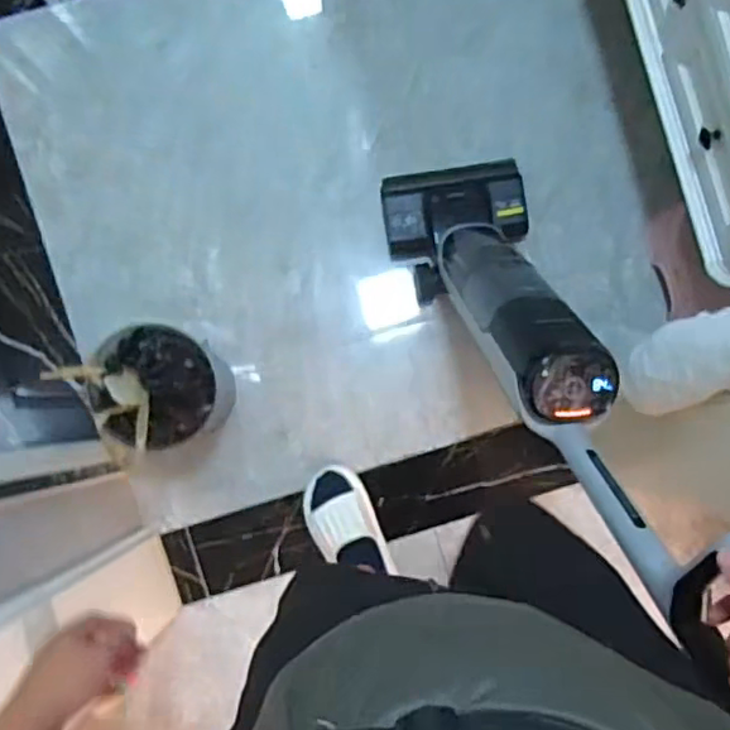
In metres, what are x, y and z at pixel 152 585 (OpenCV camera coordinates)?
(-0.411, 0.433, 1.421)

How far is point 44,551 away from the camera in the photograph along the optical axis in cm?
101.7

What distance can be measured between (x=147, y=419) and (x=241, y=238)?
1.689ft

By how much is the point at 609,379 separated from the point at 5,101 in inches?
52.87

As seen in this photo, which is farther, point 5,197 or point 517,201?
point 5,197

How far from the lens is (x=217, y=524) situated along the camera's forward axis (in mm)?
1461

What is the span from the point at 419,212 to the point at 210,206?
43.5cm

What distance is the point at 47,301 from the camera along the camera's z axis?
152.0 centimetres

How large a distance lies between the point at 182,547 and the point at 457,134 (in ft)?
3.274

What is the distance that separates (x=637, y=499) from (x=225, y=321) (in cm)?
93.4

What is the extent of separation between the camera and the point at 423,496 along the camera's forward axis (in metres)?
1.488

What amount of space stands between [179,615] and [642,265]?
1.166 meters

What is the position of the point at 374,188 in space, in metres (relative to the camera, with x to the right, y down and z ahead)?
(0.023, -0.347, 1.505)

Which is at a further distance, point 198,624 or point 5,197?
point 5,197

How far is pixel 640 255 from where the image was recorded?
149.8 cm

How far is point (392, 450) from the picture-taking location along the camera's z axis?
4.861 ft

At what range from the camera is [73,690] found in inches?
22.65

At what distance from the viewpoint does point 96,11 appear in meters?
1.616

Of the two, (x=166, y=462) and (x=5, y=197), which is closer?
(x=166, y=462)

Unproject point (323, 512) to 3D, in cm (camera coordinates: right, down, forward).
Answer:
(-7.9, 29.7, 144.8)

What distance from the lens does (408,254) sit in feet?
4.849
